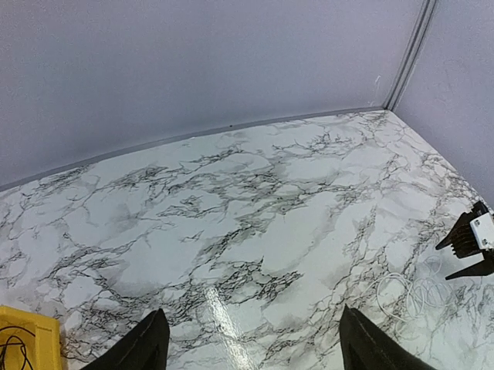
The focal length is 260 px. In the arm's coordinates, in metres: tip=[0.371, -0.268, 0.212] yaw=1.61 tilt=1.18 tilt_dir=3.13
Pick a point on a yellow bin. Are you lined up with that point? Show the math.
Yellow bin: pixel (45, 335)
Going straight down, the gripper lands at: (231, 364)
Offset right in the picture ≈ -0.205 m
Offset up in the picture ≈ -0.011 m, after correcting for the viewing angle (in raw pixels, the point is above the landing spot)
Picture right, in the arm's axes = (cos(yaw), sin(yaw)) = (cos(1.61), sin(1.61)) = (-0.039, 0.999)
Picture up, in the arm's axes = (-sin(yaw), cos(yaw)) = (-0.999, -0.039)
Move = offset right × picture right + offset up × picture up = -0.205 × (-0.039, 0.999) + (-0.011) × (-0.999, -0.039) = (0.019, -0.204) m
Goal = tip + move = (0.371, -0.268) + (0.019, -0.204) = (0.390, -0.472) m
Distance to move = √(0.019² + (-0.204)²) = 0.205 m
Lined up (within 0.02 m)? 0.205 ≥ 0.02, so no
